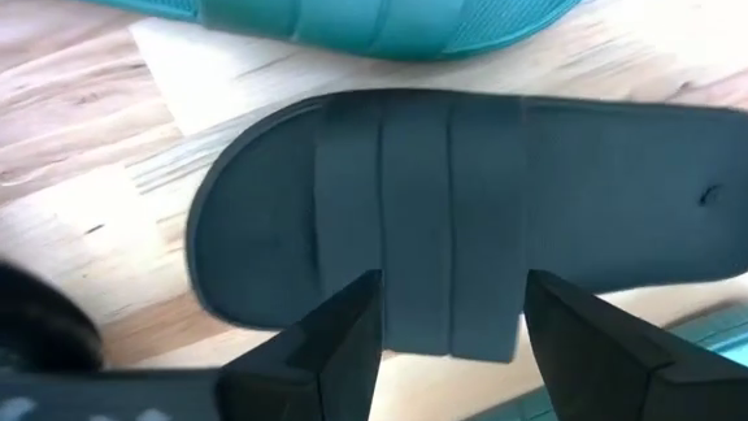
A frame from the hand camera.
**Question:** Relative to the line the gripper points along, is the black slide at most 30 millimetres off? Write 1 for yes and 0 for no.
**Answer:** 1

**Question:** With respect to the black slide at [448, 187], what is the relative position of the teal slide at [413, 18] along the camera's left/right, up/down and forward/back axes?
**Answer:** left 11 millimetres, up 50 millimetres, back 6 millimetres

